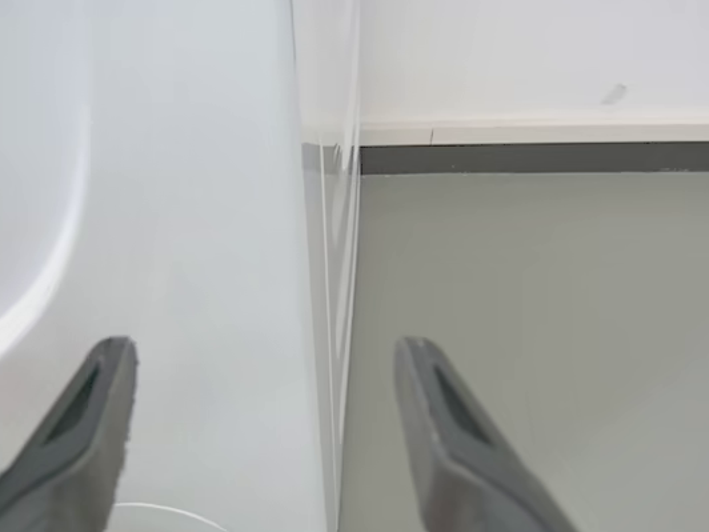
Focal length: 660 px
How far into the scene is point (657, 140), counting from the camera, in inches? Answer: 34.3 inches
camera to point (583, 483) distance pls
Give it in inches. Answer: 22.4 inches
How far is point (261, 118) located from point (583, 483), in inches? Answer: 18.7 inches
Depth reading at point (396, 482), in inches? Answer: 22.4 inches
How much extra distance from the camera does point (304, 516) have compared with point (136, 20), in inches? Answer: 7.8 inches
